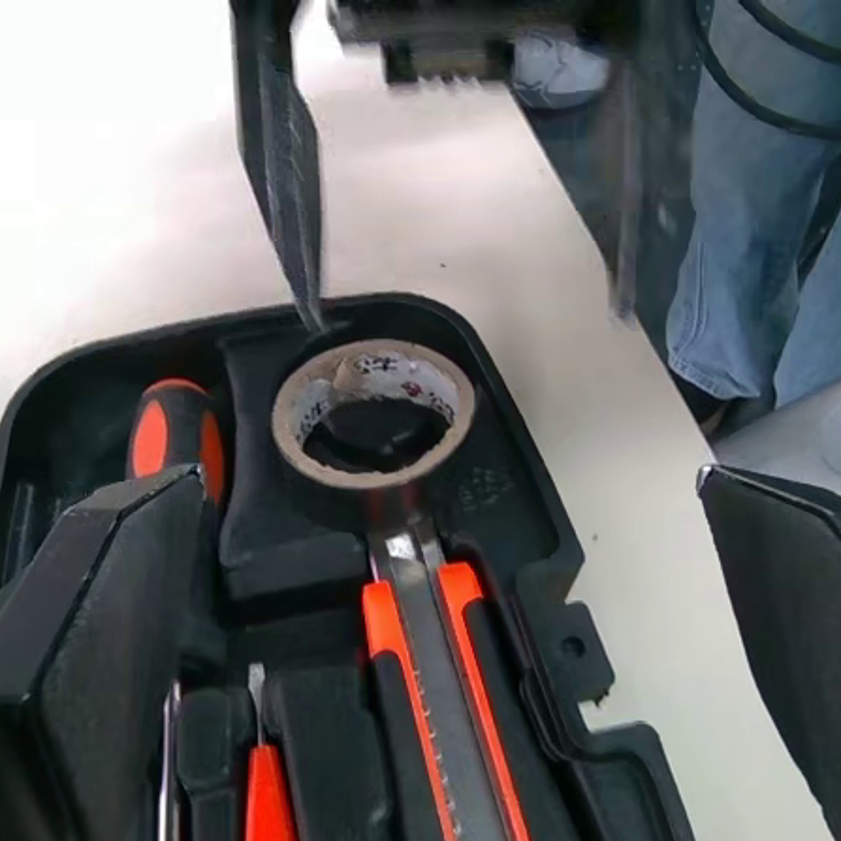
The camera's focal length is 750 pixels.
Can you tell how far the small tape roll is from the camera? In m, please. Number only.
0.209
how wide the small tape roll is? In m, please. Number only.
0.050
